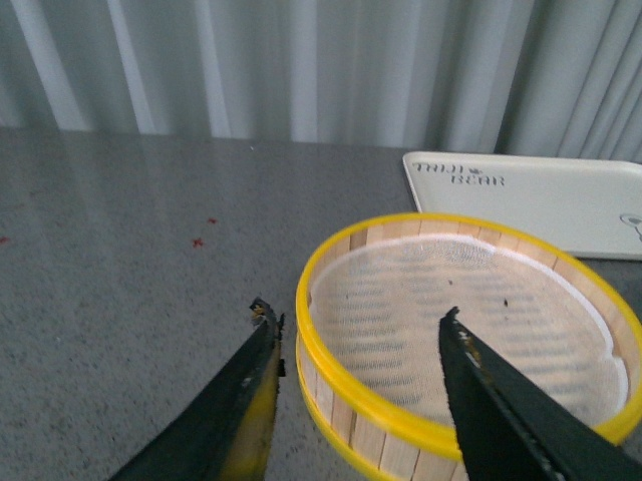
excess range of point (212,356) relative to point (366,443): 8.6cm
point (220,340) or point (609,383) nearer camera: point (609,383)
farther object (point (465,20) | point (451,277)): point (465,20)
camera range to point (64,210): 48.8cm
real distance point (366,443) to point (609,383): 14.9cm
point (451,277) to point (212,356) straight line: 20.5cm
